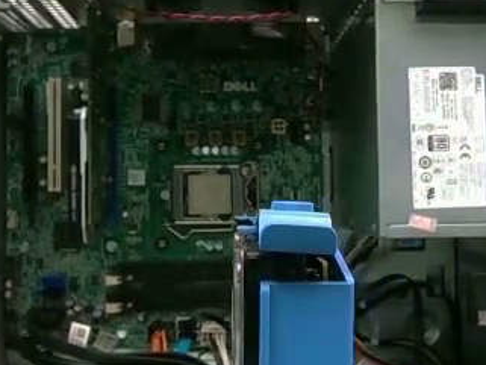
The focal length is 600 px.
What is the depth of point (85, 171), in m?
0.39
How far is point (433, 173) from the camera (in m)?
0.33
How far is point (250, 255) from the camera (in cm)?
13.3
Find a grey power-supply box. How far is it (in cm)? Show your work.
Pixel: (426, 108)
Opposite edges: (427, 17), (427, 237)
Size in the image = 237 - 17 = 220 px
Real size: about 12.1 cm
Depth = focal length * real size / size in the image = 600 * 12.1 / 220 = 33.0 cm
